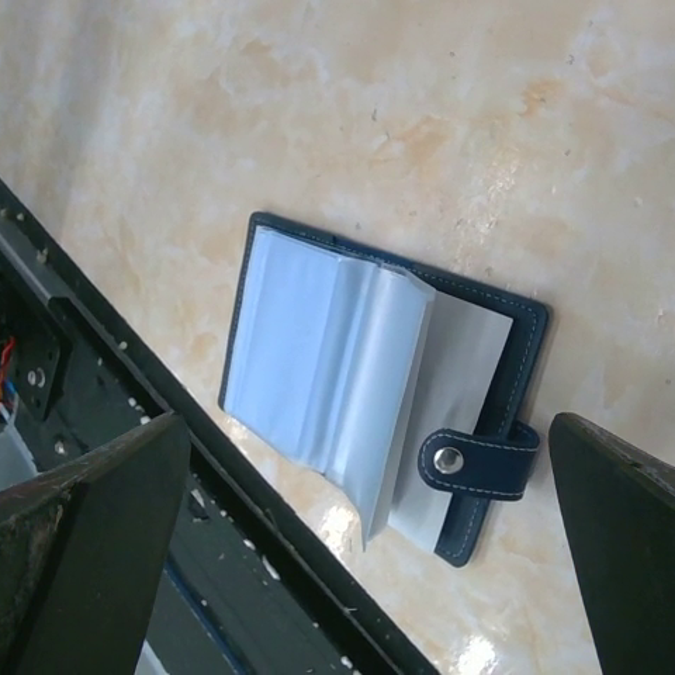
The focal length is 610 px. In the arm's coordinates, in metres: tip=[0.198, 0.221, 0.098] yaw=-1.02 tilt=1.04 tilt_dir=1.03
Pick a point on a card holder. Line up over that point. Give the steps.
Card holder: at (477, 464)
Going straight down, the gripper lands at: (511, 402)
Offset right in the picture ≈ -0.003 m
Offset up in the picture ≈ -0.019 m
Picture right, in the arm's axes = (cos(yaw), sin(yaw)) = (cos(-1.02), sin(-1.02)) = (0.523, -0.852)
Picture up, in the arm's axes = (-sin(yaw), cos(yaw)) = (0.852, 0.523)
Move = offset right × picture right + offset up × picture up = -0.003 × (0.523, -0.852) + (-0.019) × (0.852, 0.523) = (-0.018, -0.007) m
Target = tip + move = (0.198, 0.221) + (-0.018, -0.007) = (0.180, 0.214) m
Length of the move = √((-0.018)² + (-0.007)²) = 0.019 m
Already lined up (within 0.02 m)? 0.019 < 0.02, so yes
